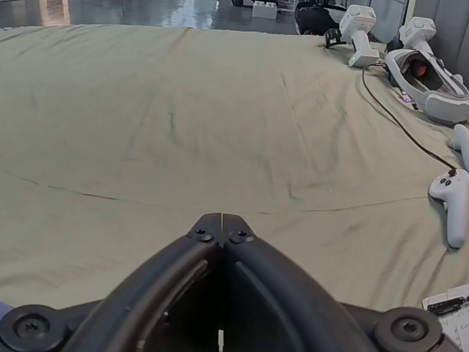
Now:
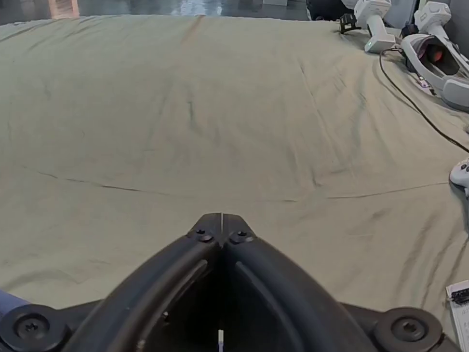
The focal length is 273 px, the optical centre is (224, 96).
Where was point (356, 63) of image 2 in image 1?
[339, 77]
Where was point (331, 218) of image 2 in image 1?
[306, 231]
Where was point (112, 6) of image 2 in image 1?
[102, 14]
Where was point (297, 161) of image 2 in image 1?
[274, 174]
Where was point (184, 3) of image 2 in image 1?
[175, 14]
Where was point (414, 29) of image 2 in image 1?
[399, 44]
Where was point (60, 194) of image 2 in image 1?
[41, 200]
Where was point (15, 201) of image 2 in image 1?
out of view
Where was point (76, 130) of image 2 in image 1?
[59, 138]
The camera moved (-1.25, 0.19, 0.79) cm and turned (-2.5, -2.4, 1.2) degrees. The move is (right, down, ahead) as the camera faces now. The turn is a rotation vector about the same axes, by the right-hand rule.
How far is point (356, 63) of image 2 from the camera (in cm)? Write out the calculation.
Same point in image 1: (339, 77)
Lens distortion: too large to triangulate
Depth ≈ 63.7 cm
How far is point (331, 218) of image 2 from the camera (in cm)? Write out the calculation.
Same point in image 1: (306, 231)
Lens distortion: too large to triangulate
Depth ≈ 27.2 cm
